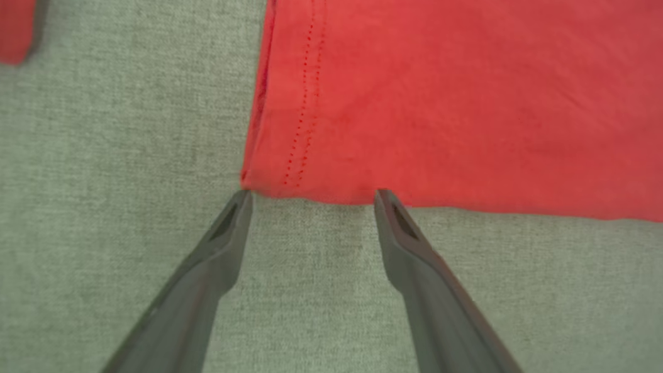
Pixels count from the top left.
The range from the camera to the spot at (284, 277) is 110 mm.
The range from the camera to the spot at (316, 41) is 106 mm.
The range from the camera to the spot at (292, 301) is 112 mm.
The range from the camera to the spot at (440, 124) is 124 mm.
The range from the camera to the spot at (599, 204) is 147 mm.
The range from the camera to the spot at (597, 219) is 150 mm.
